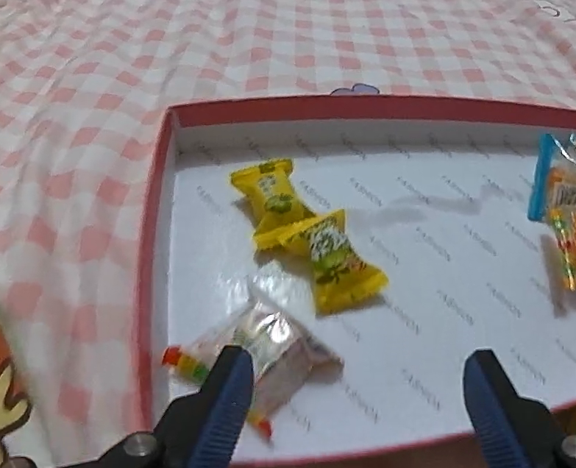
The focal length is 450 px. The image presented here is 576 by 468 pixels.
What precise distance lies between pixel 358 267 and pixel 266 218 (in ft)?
0.15

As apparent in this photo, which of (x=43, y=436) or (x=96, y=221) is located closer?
(x=43, y=436)

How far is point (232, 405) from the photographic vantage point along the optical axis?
0.10 metres

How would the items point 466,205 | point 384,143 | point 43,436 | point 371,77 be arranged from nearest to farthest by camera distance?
point 43,436 < point 466,205 < point 384,143 < point 371,77

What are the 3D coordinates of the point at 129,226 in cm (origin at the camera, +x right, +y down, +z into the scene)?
(-7.8, -0.4, 21.1)

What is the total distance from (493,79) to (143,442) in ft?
1.17

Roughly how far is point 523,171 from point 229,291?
7.40 inches

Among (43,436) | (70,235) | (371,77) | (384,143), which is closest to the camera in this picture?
(43,436)

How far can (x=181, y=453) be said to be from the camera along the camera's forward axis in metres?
0.08

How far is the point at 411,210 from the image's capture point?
22.5 cm

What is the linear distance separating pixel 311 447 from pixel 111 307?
0.10 metres

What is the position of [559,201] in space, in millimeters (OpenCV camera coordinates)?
(149, -19, 216)

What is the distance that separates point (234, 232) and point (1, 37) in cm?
36.4

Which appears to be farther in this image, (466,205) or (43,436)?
(466,205)

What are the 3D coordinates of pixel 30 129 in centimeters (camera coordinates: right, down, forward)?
(-17.3, -6.8, 25.8)

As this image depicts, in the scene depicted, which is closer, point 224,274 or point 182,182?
point 224,274

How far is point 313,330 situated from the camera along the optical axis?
0.18 m

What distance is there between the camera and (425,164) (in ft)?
0.80

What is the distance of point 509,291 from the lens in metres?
0.20

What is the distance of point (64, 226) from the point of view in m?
0.20

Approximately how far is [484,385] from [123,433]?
137 mm

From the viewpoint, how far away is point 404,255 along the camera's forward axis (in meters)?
0.21

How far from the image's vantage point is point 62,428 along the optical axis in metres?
0.15
